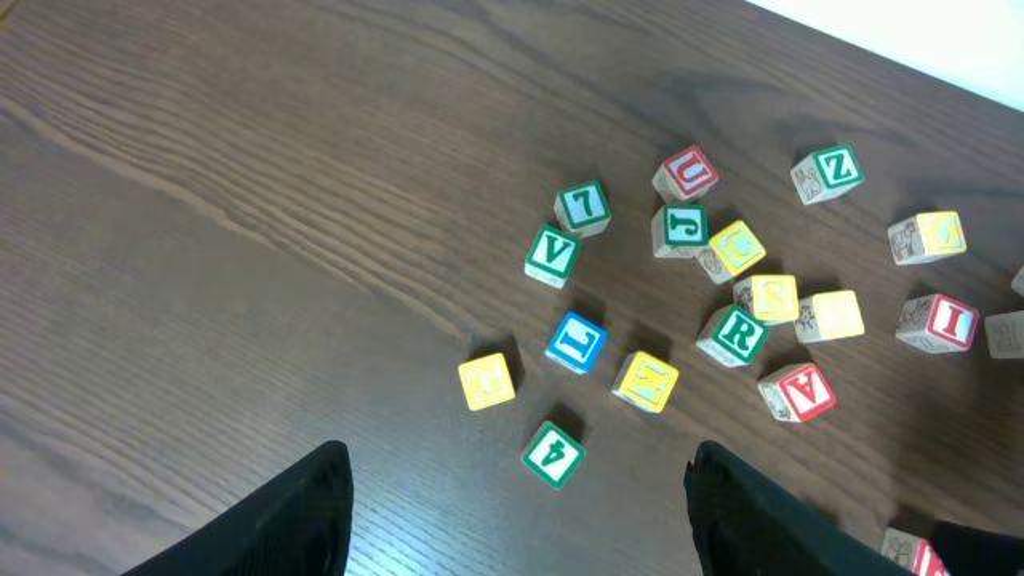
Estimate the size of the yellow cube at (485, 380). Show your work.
Physical span ≈ 3.0 cm
Edges: (464, 388), (510, 373)
Span in pixels = √((510 - 464)² + (388 - 373)²) = 48 px
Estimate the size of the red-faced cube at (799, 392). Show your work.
Physical span ≈ 3.9 cm
Edges: (770, 408), (825, 378)
Span in pixels = √((825 - 770)² + (408 - 378)²) = 63 px
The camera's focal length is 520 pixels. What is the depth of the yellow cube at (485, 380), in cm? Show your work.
Depth = focal length × physical span / span in pixels = 520 × 3.0 / 48 = 32.5 cm
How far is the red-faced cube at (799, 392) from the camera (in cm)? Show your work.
Depth = focal length × physical span / span in pixels = 520 × 3.9 / 63 = 32.2 cm
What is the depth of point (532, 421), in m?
0.355
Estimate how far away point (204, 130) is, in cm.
39.6
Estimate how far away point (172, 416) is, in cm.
35.2
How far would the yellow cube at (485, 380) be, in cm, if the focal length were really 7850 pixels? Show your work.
Depth = focal length × physical span / span in pixels = 7850 × 3.0 / 48 = 490.6 cm
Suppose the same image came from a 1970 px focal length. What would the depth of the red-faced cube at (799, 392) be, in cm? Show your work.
Depth = focal length × physical span / span in pixels = 1970 × 3.9 / 63 = 122.0 cm
